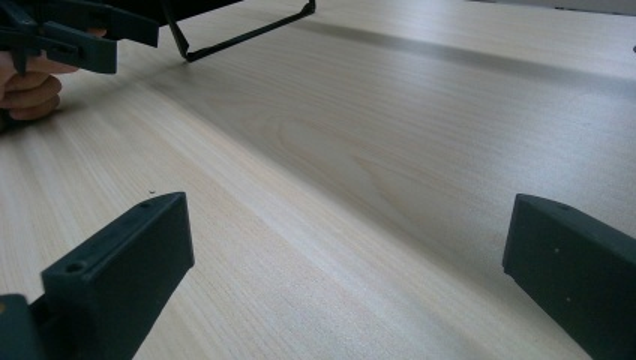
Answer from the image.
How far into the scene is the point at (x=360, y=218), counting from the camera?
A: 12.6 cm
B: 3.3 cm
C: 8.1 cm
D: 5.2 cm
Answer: A
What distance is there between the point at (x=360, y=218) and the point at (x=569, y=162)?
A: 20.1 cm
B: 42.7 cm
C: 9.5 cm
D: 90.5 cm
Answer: C
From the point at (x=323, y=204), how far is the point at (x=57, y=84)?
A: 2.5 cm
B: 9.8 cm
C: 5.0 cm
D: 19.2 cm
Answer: D
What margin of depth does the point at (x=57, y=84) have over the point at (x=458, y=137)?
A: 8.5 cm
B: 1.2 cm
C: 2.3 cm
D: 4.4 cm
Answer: D
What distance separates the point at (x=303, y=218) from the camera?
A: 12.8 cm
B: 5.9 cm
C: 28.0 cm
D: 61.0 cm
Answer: A
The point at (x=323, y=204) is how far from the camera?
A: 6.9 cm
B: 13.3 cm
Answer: B
